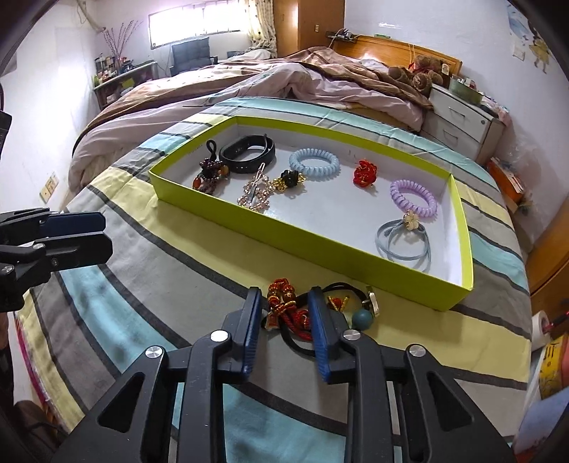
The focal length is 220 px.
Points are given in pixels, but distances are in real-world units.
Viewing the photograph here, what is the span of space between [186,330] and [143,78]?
278.5 cm

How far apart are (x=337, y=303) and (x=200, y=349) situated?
3.42 inches

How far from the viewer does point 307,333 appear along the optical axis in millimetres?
117

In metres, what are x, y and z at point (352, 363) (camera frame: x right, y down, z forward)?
(0.025, 0.044, 0.066)

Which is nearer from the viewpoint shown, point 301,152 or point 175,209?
point 175,209

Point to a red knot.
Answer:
(364,173)

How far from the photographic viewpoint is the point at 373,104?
31.31 inches

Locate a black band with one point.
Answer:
(248, 152)

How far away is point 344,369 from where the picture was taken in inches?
2.52

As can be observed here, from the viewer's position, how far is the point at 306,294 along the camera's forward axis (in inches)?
5.19

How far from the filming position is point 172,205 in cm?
18.8

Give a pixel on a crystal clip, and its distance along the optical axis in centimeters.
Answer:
(254, 192), 18.8 centimeters

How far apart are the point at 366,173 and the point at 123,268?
0.774 ft

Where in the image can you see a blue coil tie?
[315, 160]

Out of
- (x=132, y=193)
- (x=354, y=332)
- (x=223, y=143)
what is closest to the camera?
(x=354, y=332)

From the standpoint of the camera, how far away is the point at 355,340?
7.3cm

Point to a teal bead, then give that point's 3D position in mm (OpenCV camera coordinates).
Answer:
(361, 315), at (45, 43, 114)

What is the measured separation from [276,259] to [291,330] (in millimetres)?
52

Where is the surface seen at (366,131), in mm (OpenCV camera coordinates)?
(131, -170, 298)

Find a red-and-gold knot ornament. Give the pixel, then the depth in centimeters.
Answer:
(282,297), 12.7 centimeters

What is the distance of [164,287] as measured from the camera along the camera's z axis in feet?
0.449

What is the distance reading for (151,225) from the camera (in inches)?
6.85

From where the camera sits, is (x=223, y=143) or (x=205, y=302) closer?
(x=205, y=302)
